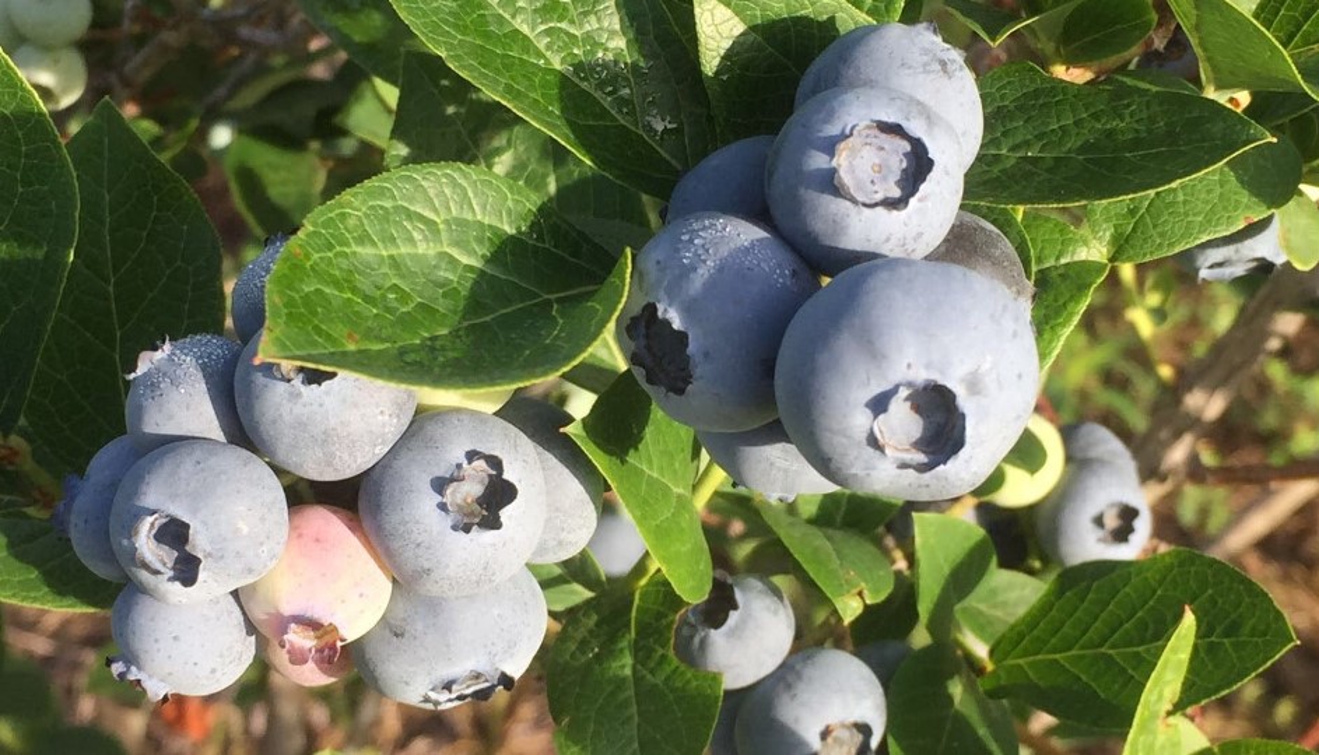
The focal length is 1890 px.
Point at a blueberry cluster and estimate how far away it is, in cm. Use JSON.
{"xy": [322, 559], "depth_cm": 15.1}
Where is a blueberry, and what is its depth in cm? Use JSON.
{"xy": [907, 379], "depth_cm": 12.7}
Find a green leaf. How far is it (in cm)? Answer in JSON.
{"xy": [120, 288], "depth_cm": 18.3}
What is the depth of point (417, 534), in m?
0.149
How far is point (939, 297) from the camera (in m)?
0.128
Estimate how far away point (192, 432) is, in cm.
15.1
